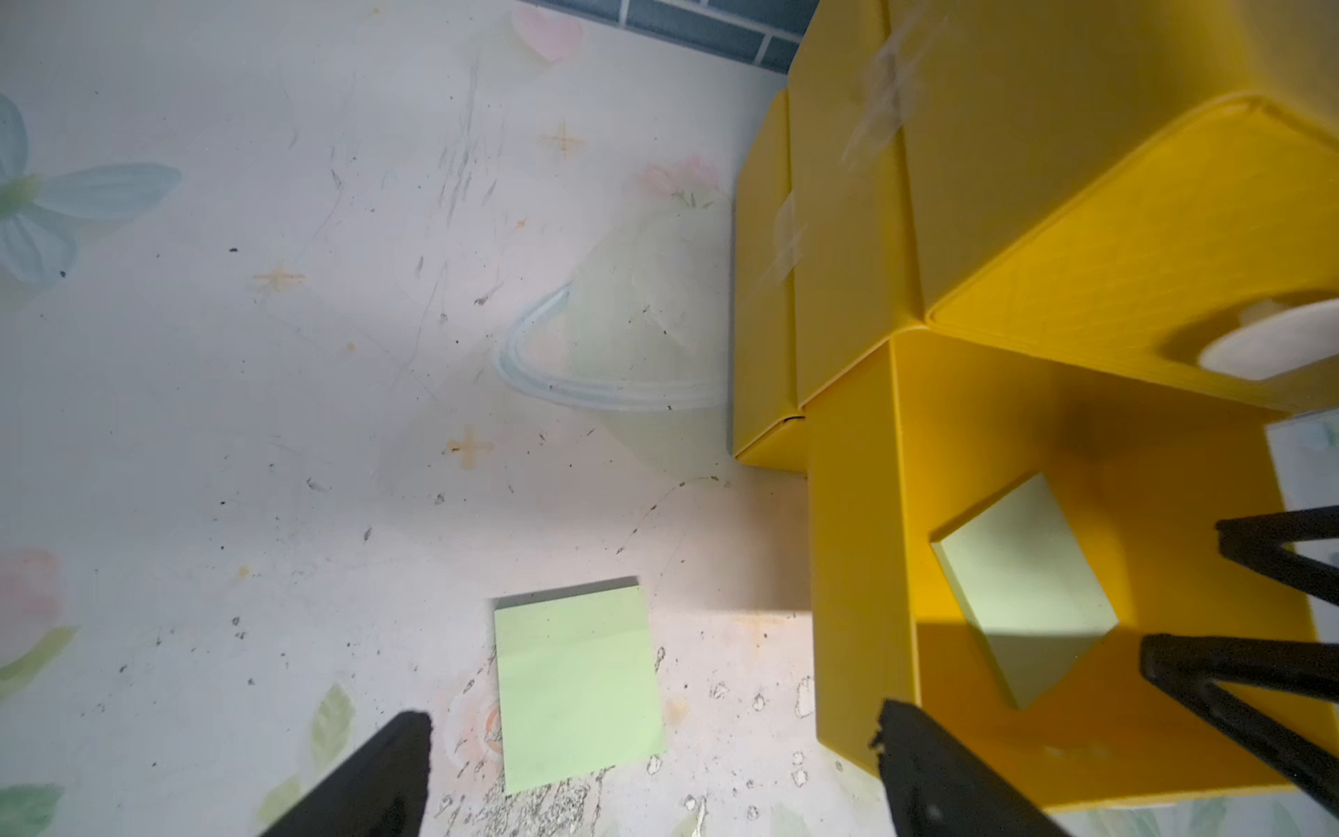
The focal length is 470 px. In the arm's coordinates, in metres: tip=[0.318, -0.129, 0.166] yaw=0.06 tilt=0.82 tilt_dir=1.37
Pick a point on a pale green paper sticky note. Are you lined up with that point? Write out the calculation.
Pale green paper sticky note: pixel (579, 692)
Where the gripper would land if lowered straight down: (573, 653)
Gap right in the image ≈ 0.004 m
Gap up in the image ≈ -0.017 m
Image right, in the arm's axes = (cos(yaw), sin(yaw)) = (cos(0.06), sin(0.06)) = (0.998, 0.060)
Image up, in the arm's axes = (-sin(yaw), cos(yaw)) = (-0.060, 0.998)
Move = gap right · image right + gap up · image up = 0.004 · (0.998, 0.060) + (-0.017) · (-0.060, 0.998) = (0.005, -0.017) m
Target = tip + move = (0.318, -0.129) + (0.005, -0.017) = (0.323, -0.146) m
Distance to move = √(0.005² + (-0.017)²) = 0.018 m
Lined up (within 0.02 m)? 0.018 < 0.02, so yes
